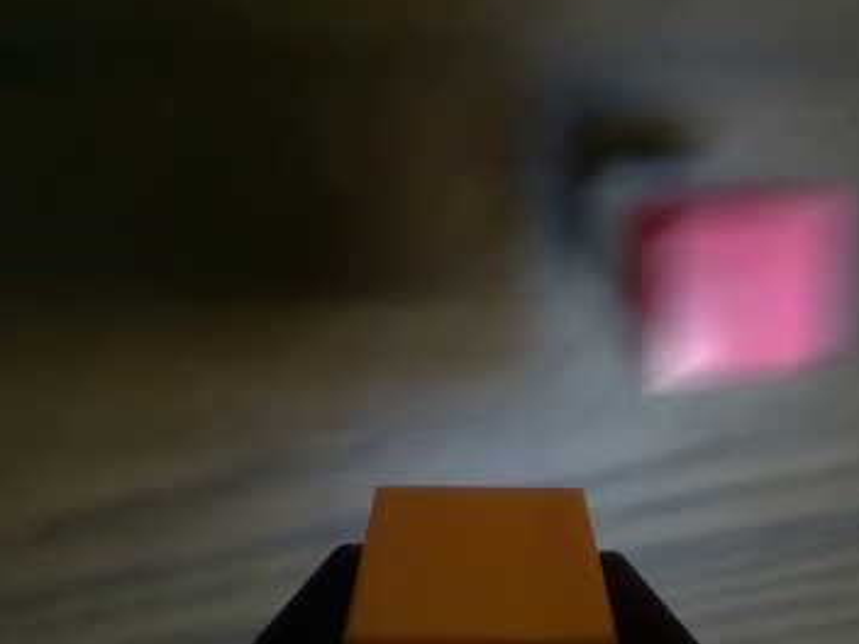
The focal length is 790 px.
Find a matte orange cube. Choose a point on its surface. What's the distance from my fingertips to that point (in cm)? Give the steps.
Where the fingertips would meet: pixel (472, 596), depth ≈ 9.7 cm
Matte orange cube: pixel (481, 628), depth ≈ 7.7 cm
Forward = object depth - fingertip depth = 7.7 - 9.7 = -2.0 cm
Right of the fingertips ≈ 0.1 cm
Down from the fingertips ≈ -0.4 cm
Distance = √(forward² + right² + down²) = √((-2.0)² + 0.1² + (-0.4)²) = 2.0 cm
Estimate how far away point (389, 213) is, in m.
0.165
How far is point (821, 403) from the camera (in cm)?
18.4
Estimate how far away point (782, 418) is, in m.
0.185
